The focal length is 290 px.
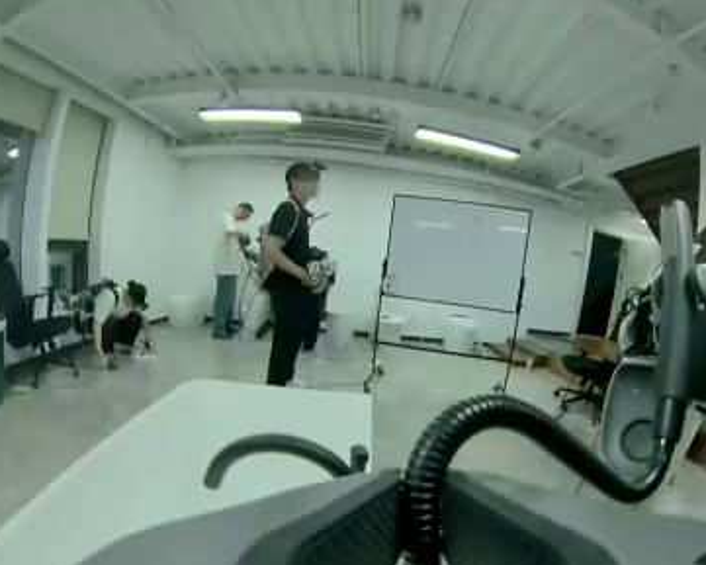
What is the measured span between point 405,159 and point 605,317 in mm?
4464

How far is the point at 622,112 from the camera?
183.5cm

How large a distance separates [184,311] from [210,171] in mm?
2026

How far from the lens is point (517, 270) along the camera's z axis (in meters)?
2.183

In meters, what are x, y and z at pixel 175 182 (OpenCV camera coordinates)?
(-2.605, -1.476, 4.146)

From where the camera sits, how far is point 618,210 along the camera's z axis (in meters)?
3.521

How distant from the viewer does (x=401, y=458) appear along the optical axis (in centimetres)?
145.2

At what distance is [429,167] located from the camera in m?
3.740

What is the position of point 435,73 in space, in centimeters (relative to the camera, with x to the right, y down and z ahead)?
(63.0, -187.7, 231.9)

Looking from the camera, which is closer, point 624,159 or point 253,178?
point 624,159

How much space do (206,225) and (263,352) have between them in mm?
2210

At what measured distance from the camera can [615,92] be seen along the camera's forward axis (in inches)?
65.52

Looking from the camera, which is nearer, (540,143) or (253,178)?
(540,143)

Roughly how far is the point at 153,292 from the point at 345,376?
3074 millimetres

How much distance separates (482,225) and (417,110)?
143.6 cm

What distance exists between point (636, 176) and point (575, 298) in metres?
2.276

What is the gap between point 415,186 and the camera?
4046 millimetres

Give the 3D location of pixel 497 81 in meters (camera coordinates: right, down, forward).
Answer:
(1.155, -1.822, 2.174)

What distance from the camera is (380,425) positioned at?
1.828 metres

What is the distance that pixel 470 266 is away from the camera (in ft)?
7.555
